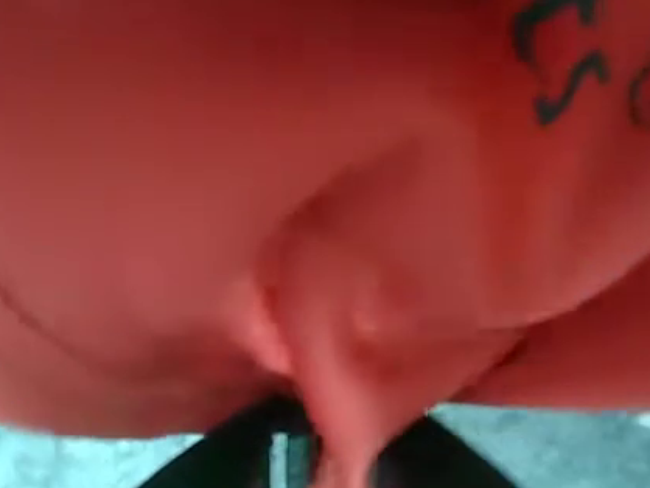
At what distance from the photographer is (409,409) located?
11.2 cm

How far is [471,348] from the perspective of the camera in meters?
0.113

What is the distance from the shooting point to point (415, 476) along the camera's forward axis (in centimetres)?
10.2

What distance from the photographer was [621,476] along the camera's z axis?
0.451 ft

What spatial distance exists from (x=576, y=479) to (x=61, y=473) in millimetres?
96

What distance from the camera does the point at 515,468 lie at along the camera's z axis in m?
0.133

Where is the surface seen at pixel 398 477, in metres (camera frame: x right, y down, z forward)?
(0.011, 0.035, 0.102)

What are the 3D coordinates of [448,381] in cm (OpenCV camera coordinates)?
(2.0, 2.2, 11.2)

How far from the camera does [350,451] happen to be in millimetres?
111

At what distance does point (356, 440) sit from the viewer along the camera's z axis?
111 mm

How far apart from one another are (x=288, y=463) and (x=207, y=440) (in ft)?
0.049

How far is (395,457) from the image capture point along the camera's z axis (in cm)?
10.7
